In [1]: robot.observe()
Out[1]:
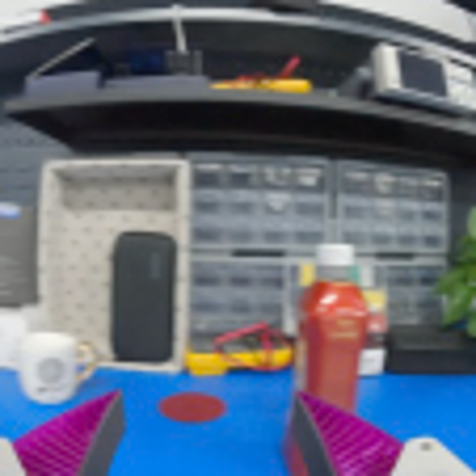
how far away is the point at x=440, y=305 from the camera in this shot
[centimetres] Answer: 72.9 centimeters.
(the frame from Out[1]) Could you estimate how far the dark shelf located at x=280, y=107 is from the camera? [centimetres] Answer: 57.7 centimeters.
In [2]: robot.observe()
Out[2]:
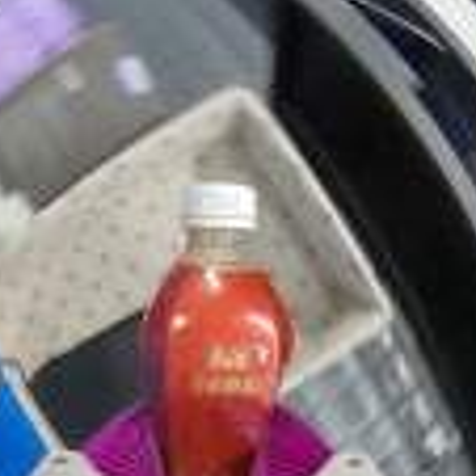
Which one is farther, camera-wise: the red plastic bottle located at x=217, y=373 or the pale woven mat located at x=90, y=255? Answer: The pale woven mat.
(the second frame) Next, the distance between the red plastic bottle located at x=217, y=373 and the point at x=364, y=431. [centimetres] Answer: 38.3 centimeters.
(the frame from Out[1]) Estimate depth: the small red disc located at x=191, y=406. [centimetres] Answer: 45.8 centimeters.
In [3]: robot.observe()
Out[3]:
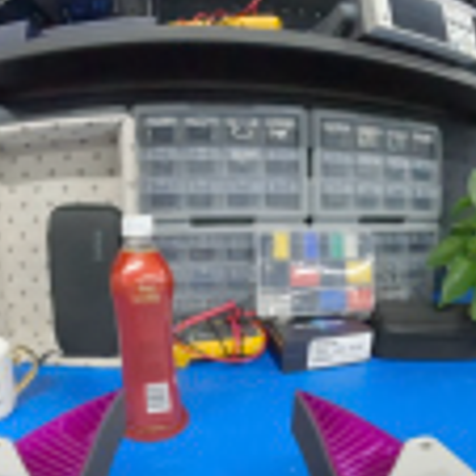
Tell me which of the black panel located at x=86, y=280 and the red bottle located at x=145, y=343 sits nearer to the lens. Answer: The red bottle.
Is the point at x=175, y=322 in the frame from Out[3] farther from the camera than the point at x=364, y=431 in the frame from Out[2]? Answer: Yes.
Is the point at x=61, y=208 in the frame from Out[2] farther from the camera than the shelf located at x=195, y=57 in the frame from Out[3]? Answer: No.
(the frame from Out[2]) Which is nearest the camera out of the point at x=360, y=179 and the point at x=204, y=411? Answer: The point at x=204, y=411.
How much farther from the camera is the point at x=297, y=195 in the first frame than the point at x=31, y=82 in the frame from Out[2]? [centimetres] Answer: 36.6 centimeters.
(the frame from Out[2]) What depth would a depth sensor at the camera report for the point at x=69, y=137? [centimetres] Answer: 36.6 centimeters.
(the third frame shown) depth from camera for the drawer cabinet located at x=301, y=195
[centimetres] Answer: 60.2 centimeters.
